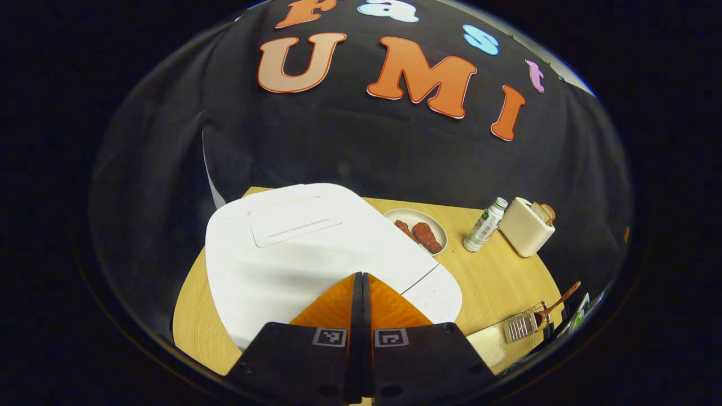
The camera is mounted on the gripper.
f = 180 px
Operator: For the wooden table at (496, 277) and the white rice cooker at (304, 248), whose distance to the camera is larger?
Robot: Between the wooden table at (496, 277) and the white rice cooker at (304, 248), the greater distance from the camera belongs to the wooden table.
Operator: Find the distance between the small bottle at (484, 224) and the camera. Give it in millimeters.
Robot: Relative to the camera, the small bottle at (484, 224) sits at a depth of 397 mm.
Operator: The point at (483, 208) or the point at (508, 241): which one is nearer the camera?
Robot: Of the point at (483, 208) and the point at (508, 241), the camera is closer to the point at (508, 241).
